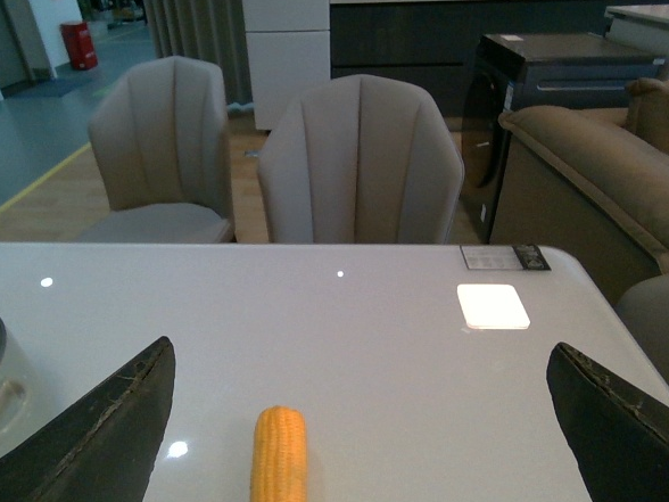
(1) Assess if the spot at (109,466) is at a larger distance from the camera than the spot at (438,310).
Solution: No
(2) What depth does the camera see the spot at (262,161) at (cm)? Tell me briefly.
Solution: 98.8 cm, roughly.
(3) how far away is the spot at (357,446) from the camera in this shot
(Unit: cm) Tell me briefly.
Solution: Depth: 46.6 cm.
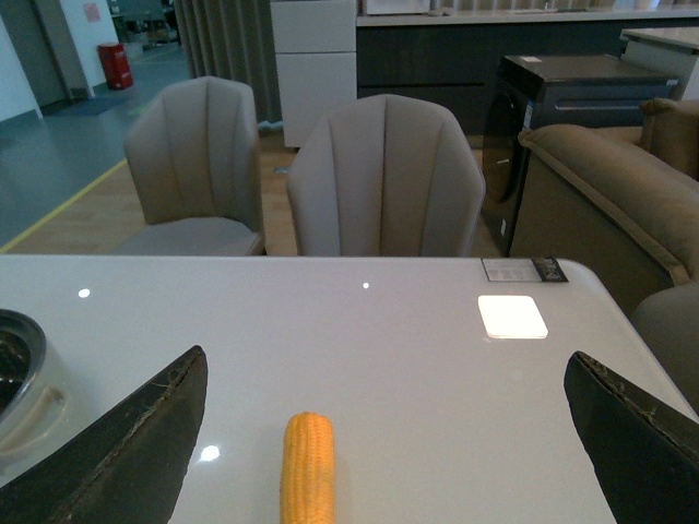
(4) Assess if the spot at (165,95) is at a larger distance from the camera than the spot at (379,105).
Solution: Yes
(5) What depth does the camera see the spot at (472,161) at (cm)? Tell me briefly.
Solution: 101.6 cm, roughly.
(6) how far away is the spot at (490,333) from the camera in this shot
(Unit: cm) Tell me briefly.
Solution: Depth: 63.9 cm.
